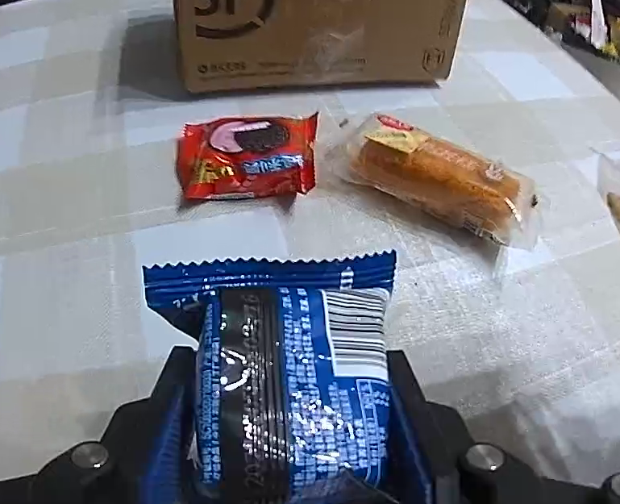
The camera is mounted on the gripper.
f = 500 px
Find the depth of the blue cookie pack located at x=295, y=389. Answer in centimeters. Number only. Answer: 9.3
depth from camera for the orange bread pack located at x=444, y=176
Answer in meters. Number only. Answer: 0.293
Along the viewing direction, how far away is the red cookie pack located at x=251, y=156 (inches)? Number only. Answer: 11.9
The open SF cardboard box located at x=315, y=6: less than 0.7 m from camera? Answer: yes
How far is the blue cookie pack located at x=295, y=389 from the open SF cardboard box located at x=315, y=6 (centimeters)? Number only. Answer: 32.8
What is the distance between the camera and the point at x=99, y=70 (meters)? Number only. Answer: 0.413
